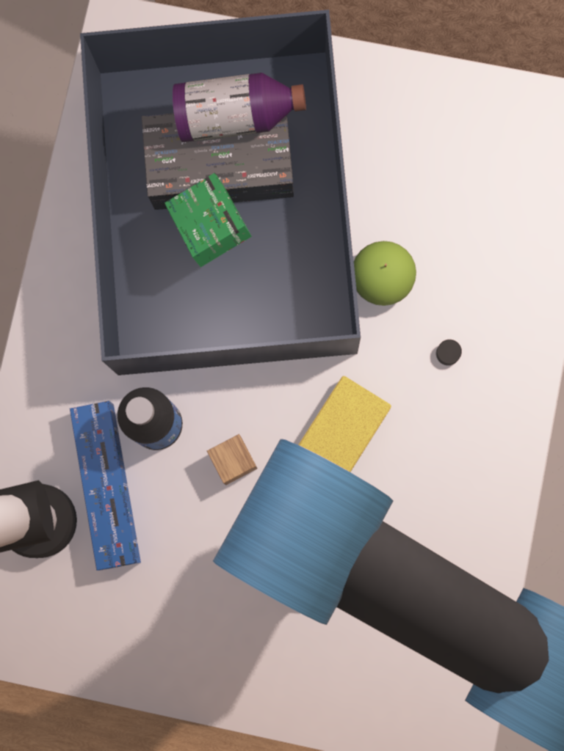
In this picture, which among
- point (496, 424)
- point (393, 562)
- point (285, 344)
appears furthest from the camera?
point (496, 424)

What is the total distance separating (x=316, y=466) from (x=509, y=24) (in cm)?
114.0

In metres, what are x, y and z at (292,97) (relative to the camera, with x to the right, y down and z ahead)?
(0.012, -0.326, 1.446)

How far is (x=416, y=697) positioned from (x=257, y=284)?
1.770 feet

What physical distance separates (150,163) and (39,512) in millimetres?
452

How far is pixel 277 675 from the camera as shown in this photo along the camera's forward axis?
1481 mm

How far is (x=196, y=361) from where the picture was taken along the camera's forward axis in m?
1.481

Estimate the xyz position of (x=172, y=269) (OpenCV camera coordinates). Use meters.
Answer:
(-0.138, -0.134, 1.553)

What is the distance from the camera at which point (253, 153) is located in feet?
4.927

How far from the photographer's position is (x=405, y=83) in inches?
62.31

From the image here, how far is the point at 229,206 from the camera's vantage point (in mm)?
1448

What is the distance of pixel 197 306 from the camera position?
1.546 meters

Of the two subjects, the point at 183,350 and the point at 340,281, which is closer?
the point at 183,350

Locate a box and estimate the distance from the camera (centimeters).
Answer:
(105, 485), 148.3 centimeters

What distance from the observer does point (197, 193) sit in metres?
1.469

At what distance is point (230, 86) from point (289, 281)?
0.839 feet

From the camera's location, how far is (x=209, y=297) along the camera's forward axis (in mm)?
1547
